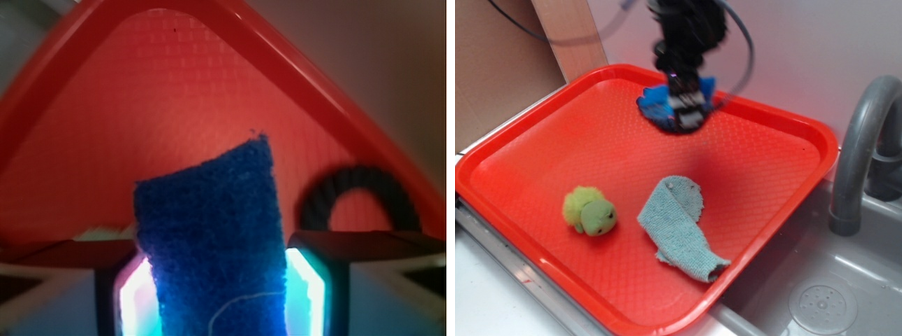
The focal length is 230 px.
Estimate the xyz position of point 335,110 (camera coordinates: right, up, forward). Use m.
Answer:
(0.074, 0.037, 0.137)

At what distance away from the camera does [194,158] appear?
136 millimetres

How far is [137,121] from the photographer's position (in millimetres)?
131

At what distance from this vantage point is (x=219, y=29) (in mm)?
133

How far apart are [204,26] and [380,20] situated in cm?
12.5

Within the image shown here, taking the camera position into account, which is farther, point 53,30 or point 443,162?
point 443,162

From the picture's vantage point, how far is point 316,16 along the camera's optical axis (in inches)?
5.45

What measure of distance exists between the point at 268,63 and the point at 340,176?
0.08m

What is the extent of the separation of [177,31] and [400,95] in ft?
0.51

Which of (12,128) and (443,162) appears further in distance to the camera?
(443,162)

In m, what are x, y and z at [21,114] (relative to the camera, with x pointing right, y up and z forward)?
(-0.106, 0.032, 0.120)

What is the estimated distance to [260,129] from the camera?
0.462 feet

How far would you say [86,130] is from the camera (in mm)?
128

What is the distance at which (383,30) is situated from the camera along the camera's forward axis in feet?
0.48

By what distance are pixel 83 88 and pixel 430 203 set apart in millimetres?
240

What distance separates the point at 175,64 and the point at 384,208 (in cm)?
16.5

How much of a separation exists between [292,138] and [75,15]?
0.474 feet

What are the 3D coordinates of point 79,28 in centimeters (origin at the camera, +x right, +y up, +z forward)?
(-7.4, 8.0, 12.1)

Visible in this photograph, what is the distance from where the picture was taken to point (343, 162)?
14.8 centimetres

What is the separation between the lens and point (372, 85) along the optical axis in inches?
5.66
